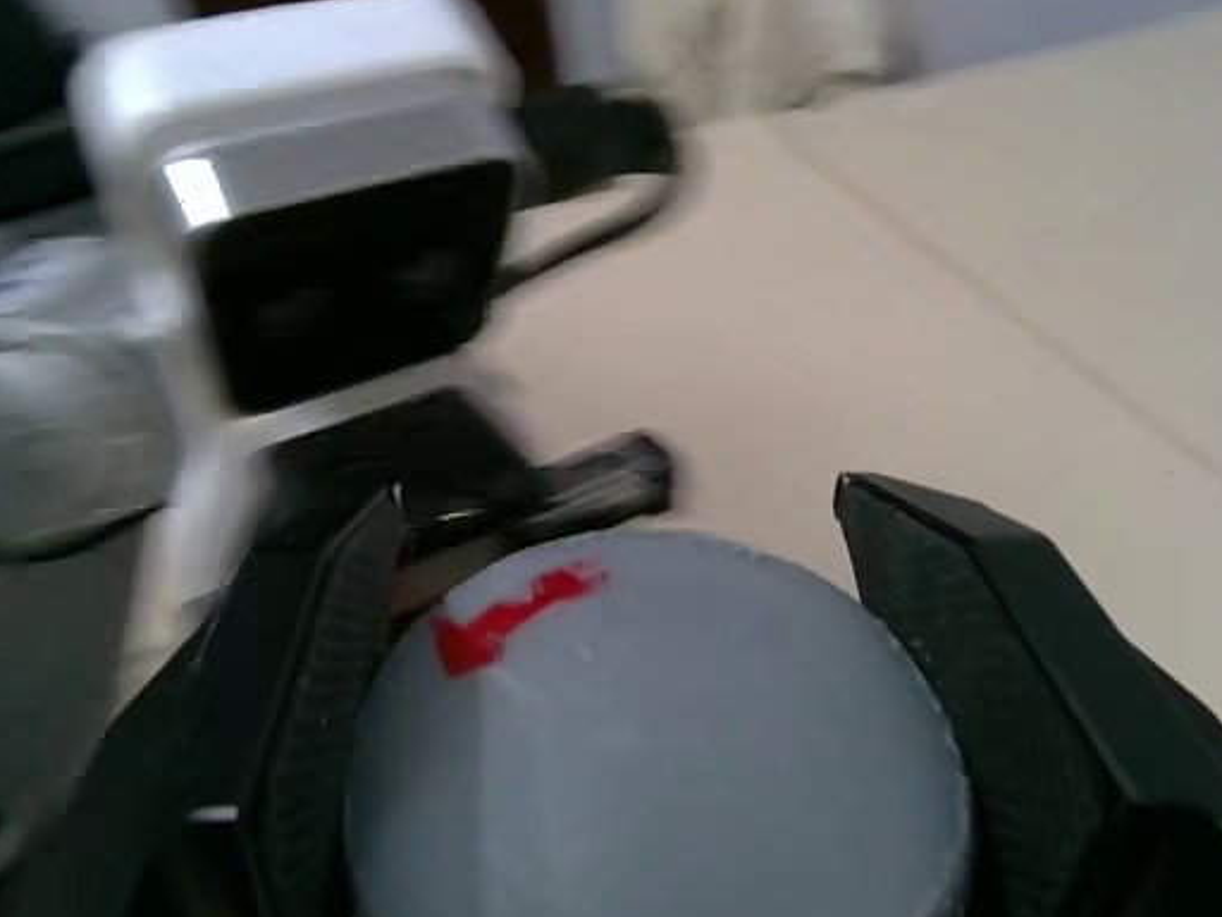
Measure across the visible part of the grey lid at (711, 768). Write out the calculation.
Real span ≈ 4.6 cm
Endpoints: (354, 768), (960, 768)
Span in the image = 960 - 354 = 606 px
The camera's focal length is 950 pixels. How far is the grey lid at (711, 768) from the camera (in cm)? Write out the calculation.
Distance = focal length · real span / span in the image = 950 · 4.6 / 606 = 7.2 cm
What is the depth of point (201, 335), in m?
0.116
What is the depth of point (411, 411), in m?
0.145
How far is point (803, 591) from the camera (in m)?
0.081
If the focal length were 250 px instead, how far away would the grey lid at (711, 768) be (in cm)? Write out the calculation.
Distance = focal length · real span / span in the image = 250 · 4.6 / 606 = 1.9 cm
